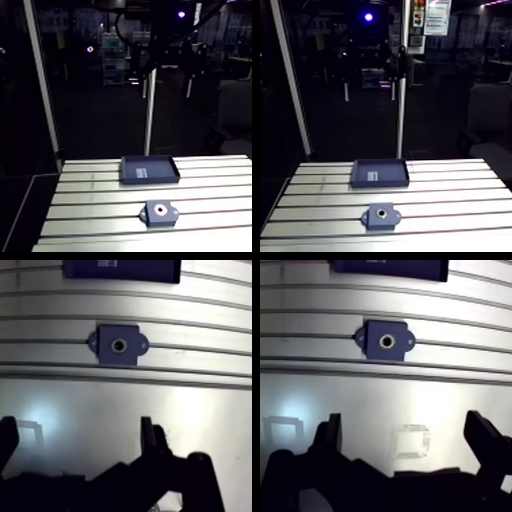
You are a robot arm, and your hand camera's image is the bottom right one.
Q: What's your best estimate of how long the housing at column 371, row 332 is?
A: 12.5 cm
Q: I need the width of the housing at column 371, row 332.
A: 7.7 cm
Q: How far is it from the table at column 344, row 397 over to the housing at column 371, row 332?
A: 15.2 cm
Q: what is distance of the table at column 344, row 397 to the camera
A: 54.6 cm
